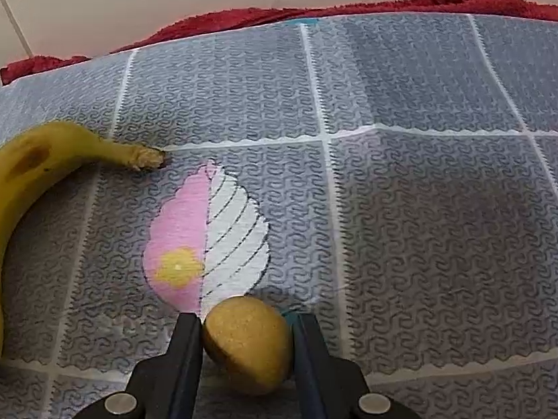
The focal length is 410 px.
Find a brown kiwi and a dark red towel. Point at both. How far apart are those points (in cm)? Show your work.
Brown kiwi: pixel (248, 344), depth ≈ 10.8 cm
Dark red towel: pixel (465, 3), depth ≈ 21.8 cm
Difference in the image plane ≈ 22.5 cm
Depth difference = 21.8 − 10.8 = 11.0 cm
Straight-line distance = √(difference in the image plane² + depth difference²) = √(22.5² + 11.0²) = 25.0 cm
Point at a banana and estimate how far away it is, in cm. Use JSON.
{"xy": [7, 216], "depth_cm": 15.9}
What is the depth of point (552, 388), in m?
0.10
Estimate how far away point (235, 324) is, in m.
0.11
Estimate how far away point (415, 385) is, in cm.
11.3
